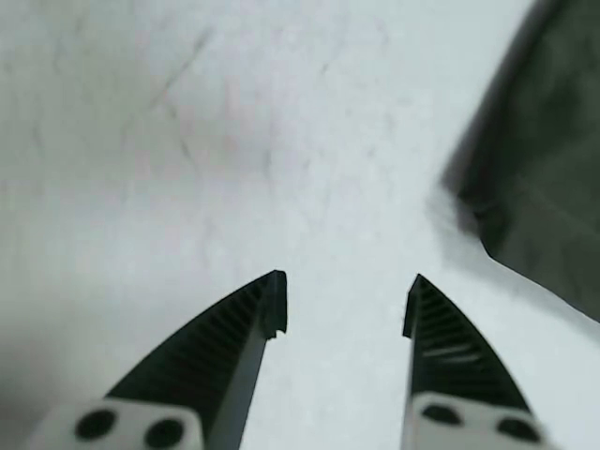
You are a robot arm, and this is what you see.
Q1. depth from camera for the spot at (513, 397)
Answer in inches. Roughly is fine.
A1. 3

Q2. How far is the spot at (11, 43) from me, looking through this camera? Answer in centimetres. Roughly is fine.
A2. 18

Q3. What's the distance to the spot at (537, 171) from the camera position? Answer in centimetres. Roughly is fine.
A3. 20

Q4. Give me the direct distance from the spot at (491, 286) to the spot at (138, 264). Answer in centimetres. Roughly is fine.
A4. 18

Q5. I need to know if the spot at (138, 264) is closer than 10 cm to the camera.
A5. no

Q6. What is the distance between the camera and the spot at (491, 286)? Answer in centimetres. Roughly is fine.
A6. 22

